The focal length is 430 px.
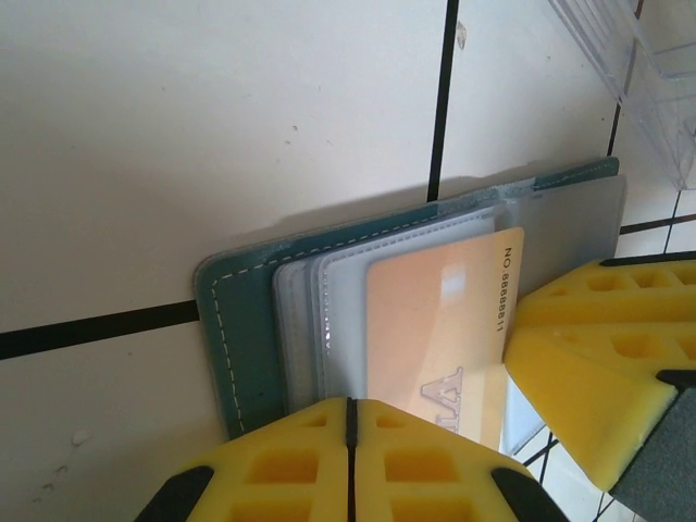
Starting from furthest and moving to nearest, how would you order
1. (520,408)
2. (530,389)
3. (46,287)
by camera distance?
(520,408)
(530,389)
(46,287)

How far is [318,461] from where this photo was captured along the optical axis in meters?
0.07

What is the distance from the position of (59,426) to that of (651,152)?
0.756 ft

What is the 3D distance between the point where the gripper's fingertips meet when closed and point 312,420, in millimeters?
16

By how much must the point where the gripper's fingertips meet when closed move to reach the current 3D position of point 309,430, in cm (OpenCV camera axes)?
(-0.8, -0.5, -1.8)

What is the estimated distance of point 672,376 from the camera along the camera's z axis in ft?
0.29

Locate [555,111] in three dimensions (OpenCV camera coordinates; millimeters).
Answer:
(64, -47, 131)

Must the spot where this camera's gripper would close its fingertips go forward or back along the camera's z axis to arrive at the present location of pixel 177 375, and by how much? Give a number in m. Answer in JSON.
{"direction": "back", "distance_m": 0.018}

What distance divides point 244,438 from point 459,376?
0.211 feet

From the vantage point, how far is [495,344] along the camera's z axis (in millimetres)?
122

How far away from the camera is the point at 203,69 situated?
2.60 inches

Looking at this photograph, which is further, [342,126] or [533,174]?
[533,174]

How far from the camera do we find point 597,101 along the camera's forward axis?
0.15 m

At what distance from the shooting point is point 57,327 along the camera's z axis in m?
0.06

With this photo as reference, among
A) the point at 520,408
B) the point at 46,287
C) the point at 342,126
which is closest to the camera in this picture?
the point at 46,287

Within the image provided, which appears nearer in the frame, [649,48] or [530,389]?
[530,389]

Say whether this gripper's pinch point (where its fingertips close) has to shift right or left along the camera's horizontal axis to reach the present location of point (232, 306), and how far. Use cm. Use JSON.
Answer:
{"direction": "left", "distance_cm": 2.2}

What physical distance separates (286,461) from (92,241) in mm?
46

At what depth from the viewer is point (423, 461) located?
0.232 ft

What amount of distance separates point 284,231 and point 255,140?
17 mm

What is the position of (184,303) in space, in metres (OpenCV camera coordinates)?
(-0.028, 0.007, 0.073)

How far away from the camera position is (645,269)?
130 mm

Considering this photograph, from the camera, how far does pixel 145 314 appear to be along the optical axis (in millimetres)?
70

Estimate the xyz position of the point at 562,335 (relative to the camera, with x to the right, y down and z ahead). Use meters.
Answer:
(0.057, 0.019, 0.112)

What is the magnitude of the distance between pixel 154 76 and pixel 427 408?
0.09 meters

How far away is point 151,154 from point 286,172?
0.02m

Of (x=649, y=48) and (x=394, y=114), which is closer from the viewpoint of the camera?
(x=394, y=114)
